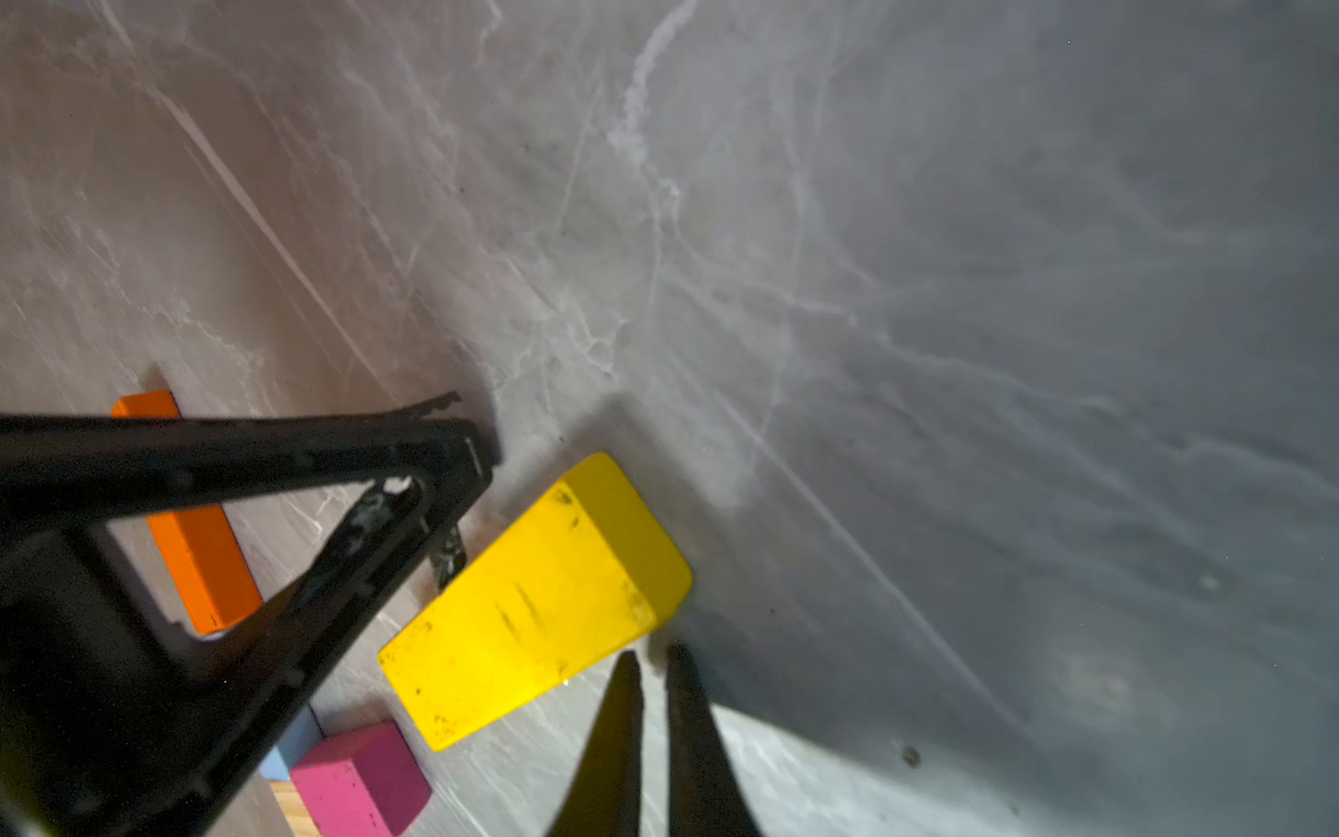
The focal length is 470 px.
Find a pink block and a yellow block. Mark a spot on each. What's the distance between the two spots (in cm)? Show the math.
Pink block: pixel (360, 782), depth: about 14.8 cm
Yellow block: pixel (583, 579), depth: about 8.3 cm
Gap in the image plane: about 11.5 cm
Depth gap = 14.8 - 8.3 = 6.5 cm
Straight-line distance = sqrt(gap in the image plane^2 + depth gap^2) = sqrt(11.5^2 + 6.5^2) = 13.2 cm
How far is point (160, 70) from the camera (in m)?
0.136
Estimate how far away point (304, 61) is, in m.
0.108
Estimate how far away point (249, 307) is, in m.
0.143
